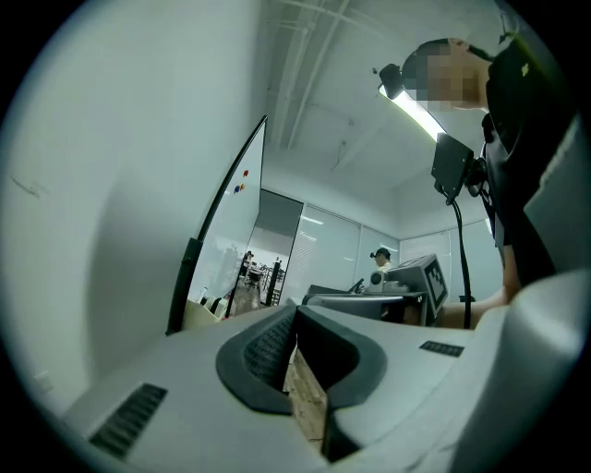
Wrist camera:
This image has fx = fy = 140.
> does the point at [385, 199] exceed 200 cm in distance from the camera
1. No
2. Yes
2. Yes
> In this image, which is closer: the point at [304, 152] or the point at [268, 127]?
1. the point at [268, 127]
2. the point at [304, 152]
1. the point at [268, 127]
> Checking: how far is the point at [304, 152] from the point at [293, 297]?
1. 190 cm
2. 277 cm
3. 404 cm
2. 277 cm
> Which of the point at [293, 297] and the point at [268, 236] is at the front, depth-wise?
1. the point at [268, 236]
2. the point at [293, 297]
2. the point at [293, 297]
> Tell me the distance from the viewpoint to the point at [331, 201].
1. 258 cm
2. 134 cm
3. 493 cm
1. 258 cm
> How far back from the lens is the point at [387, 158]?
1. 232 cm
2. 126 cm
1. 232 cm
